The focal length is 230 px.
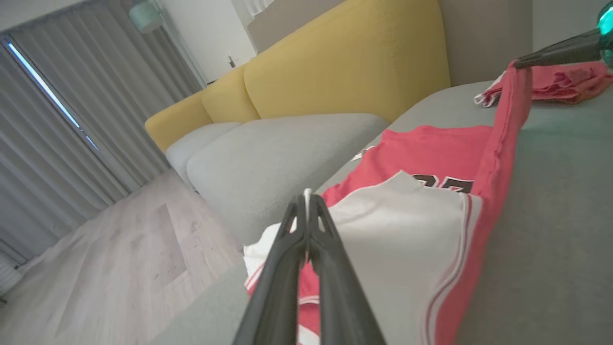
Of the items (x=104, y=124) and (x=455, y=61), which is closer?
(x=455, y=61)

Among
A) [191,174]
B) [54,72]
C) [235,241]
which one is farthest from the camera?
[54,72]

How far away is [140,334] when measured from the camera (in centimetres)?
85.3

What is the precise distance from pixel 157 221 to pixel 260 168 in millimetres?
1467

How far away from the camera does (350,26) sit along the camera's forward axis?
70.9 centimetres

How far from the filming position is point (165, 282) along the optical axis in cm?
105.4

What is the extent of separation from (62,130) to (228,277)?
3.47 metres

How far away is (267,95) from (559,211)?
131.4 centimetres

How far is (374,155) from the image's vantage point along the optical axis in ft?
1.43

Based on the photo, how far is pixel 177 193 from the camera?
2.09 meters

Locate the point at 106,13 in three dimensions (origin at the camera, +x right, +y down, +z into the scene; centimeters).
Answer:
(-228.3, -193.3, 251.8)

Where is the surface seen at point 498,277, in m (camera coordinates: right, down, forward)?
(0.166, 0.082, 0.195)

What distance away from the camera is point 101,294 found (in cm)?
120.5

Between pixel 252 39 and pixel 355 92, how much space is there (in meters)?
1.23

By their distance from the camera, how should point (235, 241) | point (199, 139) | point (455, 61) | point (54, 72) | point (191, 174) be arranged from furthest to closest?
1. point (54, 72)
2. point (199, 139)
3. point (191, 174)
4. point (235, 241)
5. point (455, 61)

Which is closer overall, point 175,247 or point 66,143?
point 175,247

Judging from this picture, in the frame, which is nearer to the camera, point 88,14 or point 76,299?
point 76,299

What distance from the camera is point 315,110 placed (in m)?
1.06

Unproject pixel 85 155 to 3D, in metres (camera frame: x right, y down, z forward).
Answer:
(-2.617, -0.320, 2.663)

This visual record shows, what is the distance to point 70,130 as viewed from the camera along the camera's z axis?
2544 mm

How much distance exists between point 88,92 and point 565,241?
148.92 inches

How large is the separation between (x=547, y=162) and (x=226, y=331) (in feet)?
1.42

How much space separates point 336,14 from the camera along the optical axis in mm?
754
